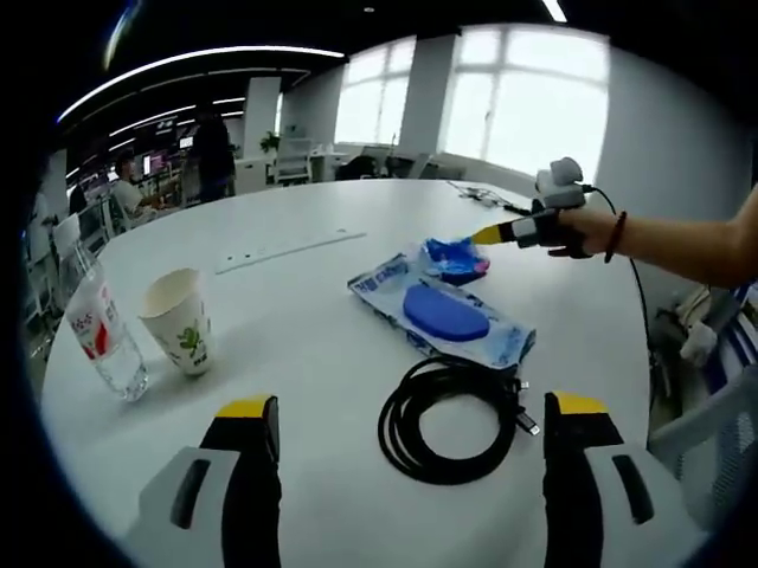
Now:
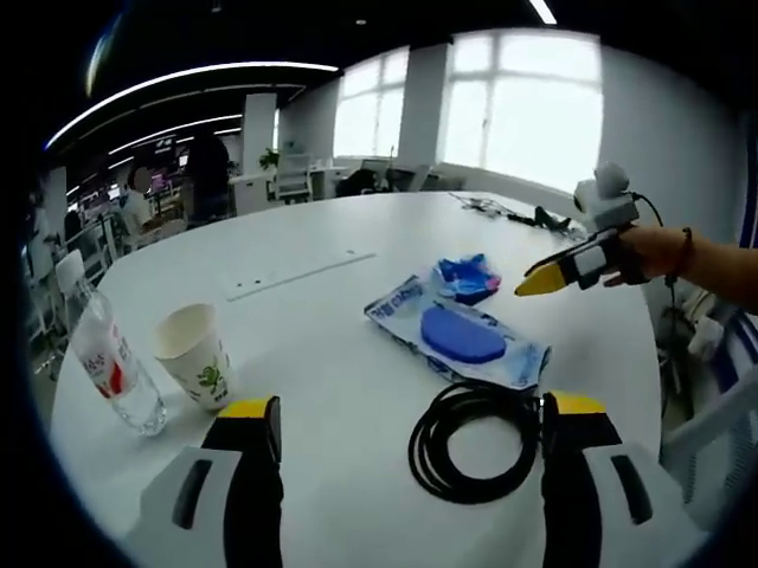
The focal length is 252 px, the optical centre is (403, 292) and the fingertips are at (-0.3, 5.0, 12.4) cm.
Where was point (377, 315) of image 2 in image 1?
[360, 289]
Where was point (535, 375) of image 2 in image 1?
[517, 356]
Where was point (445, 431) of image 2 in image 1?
[418, 408]
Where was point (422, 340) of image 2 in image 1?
[403, 315]
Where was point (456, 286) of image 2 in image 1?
[443, 267]
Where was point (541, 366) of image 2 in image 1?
[524, 348]
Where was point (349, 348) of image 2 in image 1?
[330, 321]
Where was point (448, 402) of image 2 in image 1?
[421, 378]
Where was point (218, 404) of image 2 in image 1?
[197, 368]
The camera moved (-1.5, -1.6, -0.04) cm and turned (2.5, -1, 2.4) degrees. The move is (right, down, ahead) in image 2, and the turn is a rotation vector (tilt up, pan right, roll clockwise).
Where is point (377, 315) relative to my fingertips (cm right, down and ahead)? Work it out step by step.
Match in image 1: (360, 289)
Lens distortion: small
With the camera's turn undone = (360, 289) rotated by (-2.5, 1, -2.4) degrees = (365, 302)
Disparity in y = 302 − 315 = -13 px
Pixels from centre = 302 − 292 = 10 px
Depth = (focal length × move down − pixels from centre × move ahead) / disparity = (252 × (-1.6) − 10 × (-0.04)) / (-13) = (-403.2 − (-0.4)) / (-13) = -402.8 / (-13) = 31.0 cm
Right of the camera = (x − centre x) × depth / focal length = (377 − 403) × 31.0 / 252 = -3.2 cm
Down from the camera = (y − centre y) × depth / focal length = (315 − 292) × 31.0 / 252 = 2.8 cm
From the fingertips = (right, down, depth) − fingertips = (-3.2, 2.8, 31.0) − (-0.3, 5.0, 12.4) = (-2.9, -2.2, 18.6) cm
Would closing now pinch that exact spot? no
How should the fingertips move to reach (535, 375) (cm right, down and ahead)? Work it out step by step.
Match in image 1: (517, 356)
Lens distortion: too large to triangulate
Depth by eye ≈ 21.2 cm
Right of the camera ≈ 12.9 cm
Down from the camera ≈ 8.1 cm
From the fingertips = (right, down, depth) − fingertips = (12.9, 8.1, 21.2) − (-0.3, 5.0, 12.4) = (13.2, 3.1, 8.8) cm
Would closing now pinch that exact spot? no
